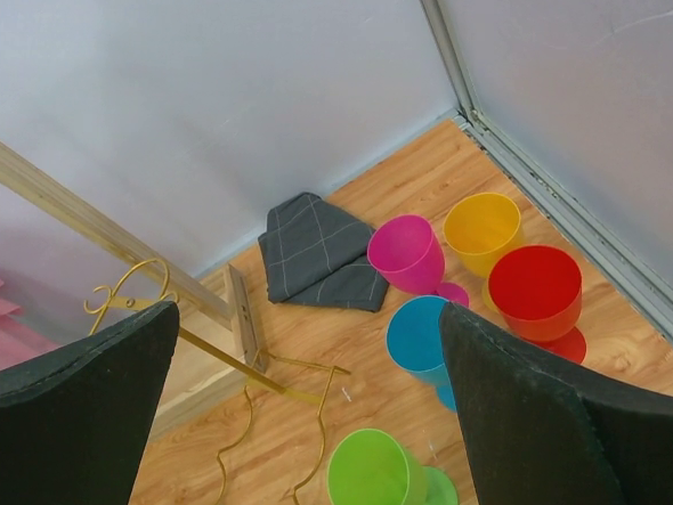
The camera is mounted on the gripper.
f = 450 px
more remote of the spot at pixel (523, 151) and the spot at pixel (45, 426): spot at pixel (523, 151)
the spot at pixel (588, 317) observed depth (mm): 544
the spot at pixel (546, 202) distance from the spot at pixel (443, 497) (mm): 442
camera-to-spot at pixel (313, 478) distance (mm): 597
